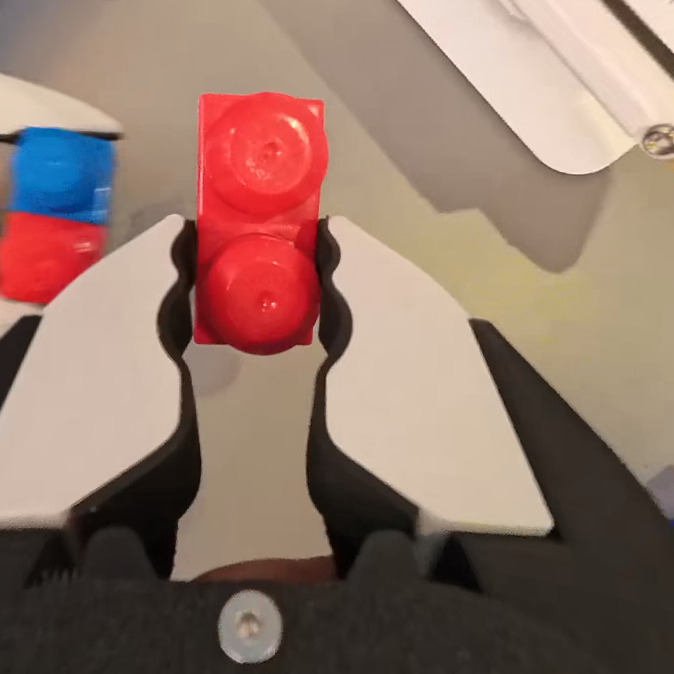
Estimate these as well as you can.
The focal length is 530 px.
the point at (32, 206) vs the point at (366, 585) farther ... the point at (32, 206)
far object the point at (131, 255) vs the point at (49, 350) ... the point at (131, 255)
camera depth of the point at (632, 463) ... 0.35 metres
the point at (367, 292) depth (from camera) ... 0.10 metres
the point at (298, 420) distance from lens ... 0.33 metres
3D distance between the point at (49, 350) and the point at (367, 292) ... 0.06 metres
the point at (298, 420) distance from the point at (131, 255) ... 0.24 metres
